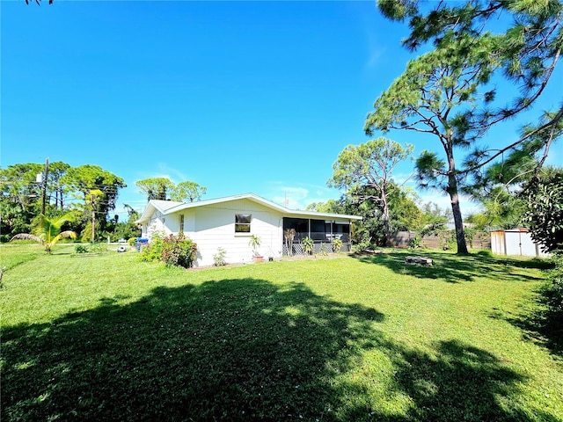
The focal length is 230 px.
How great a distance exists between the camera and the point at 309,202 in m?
47.6

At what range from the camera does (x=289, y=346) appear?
10.2ft

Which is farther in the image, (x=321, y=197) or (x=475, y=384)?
(x=321, y=197)

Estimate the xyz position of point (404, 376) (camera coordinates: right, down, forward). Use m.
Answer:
(1.36, 1.84, 2.50)

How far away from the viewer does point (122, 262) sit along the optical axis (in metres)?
10.4

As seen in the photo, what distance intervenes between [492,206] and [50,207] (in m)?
40.4

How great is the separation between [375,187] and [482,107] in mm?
19472

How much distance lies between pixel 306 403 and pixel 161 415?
4.21ft

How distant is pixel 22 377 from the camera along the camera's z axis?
241 cm

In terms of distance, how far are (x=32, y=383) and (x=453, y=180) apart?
7890mm

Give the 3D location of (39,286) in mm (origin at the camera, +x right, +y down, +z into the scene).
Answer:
(-6517, 2023, 6070)

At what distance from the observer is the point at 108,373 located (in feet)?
8.23

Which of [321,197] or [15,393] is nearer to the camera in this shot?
[15,393]

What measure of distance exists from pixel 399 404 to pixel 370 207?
24.8 m

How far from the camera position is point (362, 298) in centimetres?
532

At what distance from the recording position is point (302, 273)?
27.1 ft

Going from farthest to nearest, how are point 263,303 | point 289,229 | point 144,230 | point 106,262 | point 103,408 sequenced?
point 144,230, point 289,229, point 106,262, point 263,303, point 103,408

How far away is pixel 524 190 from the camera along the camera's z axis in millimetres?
4613

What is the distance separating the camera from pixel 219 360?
279cm

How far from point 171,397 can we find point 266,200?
9.73 meters

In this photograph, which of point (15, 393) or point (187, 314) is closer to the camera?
point (15, 393)

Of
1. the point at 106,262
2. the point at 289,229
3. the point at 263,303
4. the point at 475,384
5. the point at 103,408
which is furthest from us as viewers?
the point at 289,229

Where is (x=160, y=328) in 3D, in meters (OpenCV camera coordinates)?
(-1.97, 1.92, 3.68)
